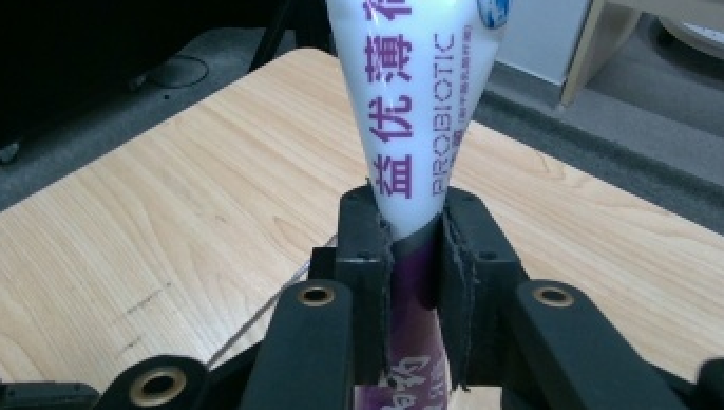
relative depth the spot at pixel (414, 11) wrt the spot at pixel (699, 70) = -138 centimetres.
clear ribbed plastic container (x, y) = Can't see any clear ribbed plastic container.
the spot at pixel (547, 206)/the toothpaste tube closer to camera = The toothpaste tube.
